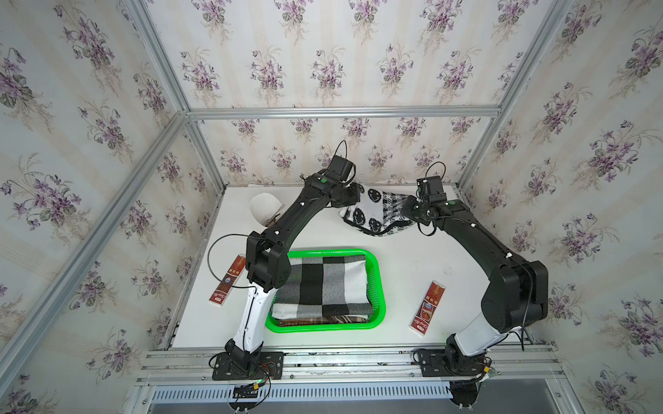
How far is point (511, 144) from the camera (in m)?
0.95
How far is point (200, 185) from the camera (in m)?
1.11
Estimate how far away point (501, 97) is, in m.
0.94
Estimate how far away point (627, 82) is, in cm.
59.0
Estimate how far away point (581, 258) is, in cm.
69.5
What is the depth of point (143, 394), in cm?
70.8
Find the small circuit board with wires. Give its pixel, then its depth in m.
(250, 391), 0.727 m
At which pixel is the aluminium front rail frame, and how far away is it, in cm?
(531, 373), 74.4 cm
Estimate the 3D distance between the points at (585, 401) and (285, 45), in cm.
135.2
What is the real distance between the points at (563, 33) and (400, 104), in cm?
49.2
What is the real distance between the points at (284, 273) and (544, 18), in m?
1.06
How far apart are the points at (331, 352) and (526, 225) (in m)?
0.79
